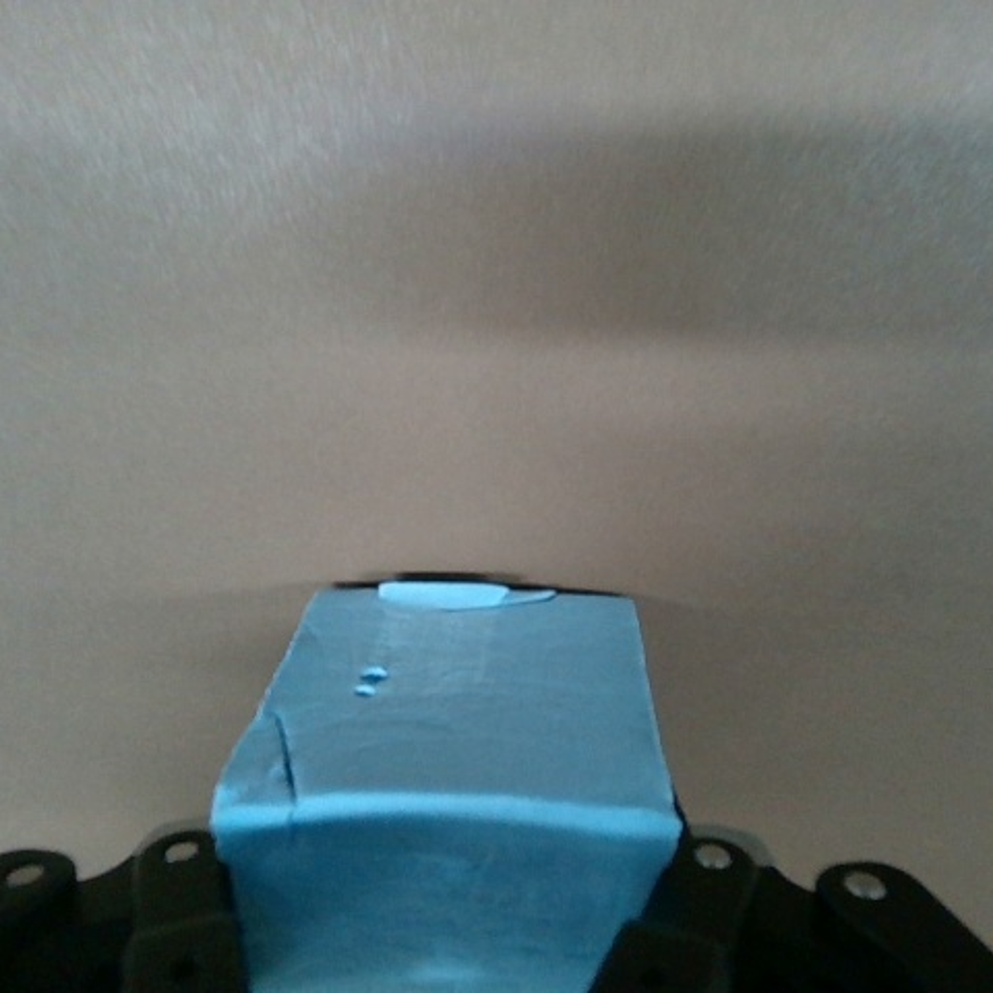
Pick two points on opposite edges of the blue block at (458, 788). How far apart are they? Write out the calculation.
Real size: about 6.3 cm
Edges: (218, 788), (671, 788)
Size in the image = 671 - 218 = 453 px
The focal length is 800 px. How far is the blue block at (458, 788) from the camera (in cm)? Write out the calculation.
Distance from the camera = focal length * real size / size in the image = 800 * 6.3 / 453 = 11.1 cm
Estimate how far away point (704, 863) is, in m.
0.111
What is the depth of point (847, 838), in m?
0.174
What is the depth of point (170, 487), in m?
0.148
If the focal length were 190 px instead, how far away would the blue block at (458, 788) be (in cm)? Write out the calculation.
Distance from the camera = focal length * real size / size in the image = 190 * 6.3 / 453 = 2.6 cm
